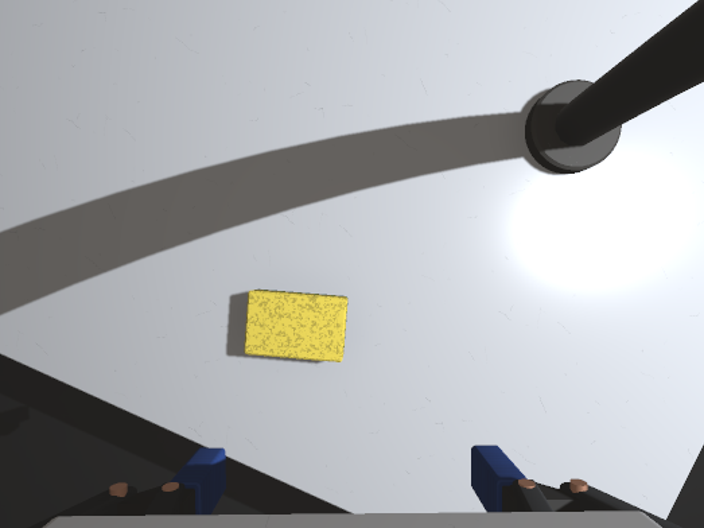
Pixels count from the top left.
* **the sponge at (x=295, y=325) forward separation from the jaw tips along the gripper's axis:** 27.5 centimetres
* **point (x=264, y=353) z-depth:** 43.3 centimetres
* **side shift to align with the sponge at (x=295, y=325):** 5.2 centimetres to the left
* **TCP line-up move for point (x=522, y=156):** 18.5 centimetres to the right / 19.6 centimetres up
